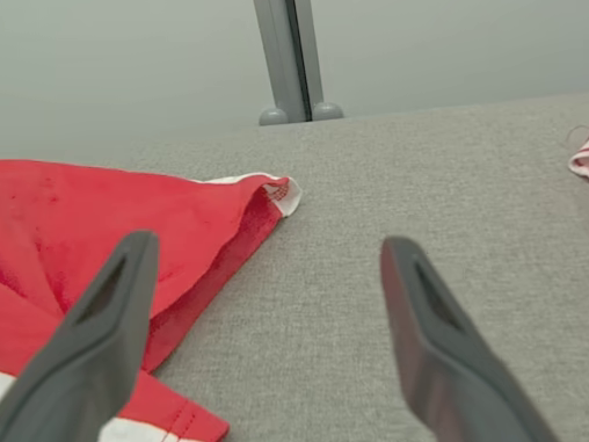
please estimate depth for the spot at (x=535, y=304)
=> Roughly 0.248 meters
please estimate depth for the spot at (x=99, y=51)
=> Roughly 0.722 meters
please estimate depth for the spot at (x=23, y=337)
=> Roughly 0.222 meters
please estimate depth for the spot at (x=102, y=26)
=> Roughly 0.701 meters
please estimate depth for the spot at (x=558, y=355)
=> Roughly 0.225 meters
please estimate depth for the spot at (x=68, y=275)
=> Roughly 0.293 meters
